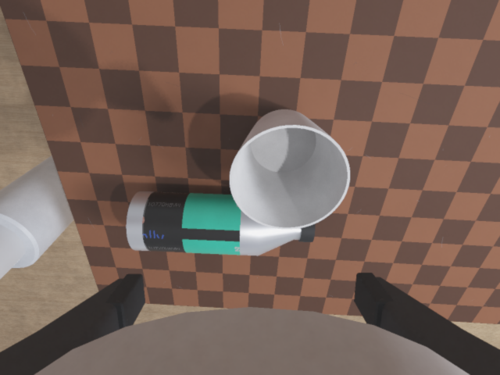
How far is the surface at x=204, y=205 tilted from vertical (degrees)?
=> 17 degrees
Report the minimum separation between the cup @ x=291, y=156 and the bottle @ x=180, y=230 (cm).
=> 1.5 cm
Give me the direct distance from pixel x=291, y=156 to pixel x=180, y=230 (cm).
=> 12.9 cm
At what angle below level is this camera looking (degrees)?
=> 59 degrees
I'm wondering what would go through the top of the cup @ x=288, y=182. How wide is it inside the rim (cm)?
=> 8.6 cm
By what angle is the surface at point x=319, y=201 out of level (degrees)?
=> 82 degrees
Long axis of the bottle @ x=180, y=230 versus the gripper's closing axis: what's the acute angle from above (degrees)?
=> 1 degree
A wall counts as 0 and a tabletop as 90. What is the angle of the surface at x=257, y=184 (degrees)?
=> 9 degrees
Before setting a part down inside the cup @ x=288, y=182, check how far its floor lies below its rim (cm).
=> 7.5 cm
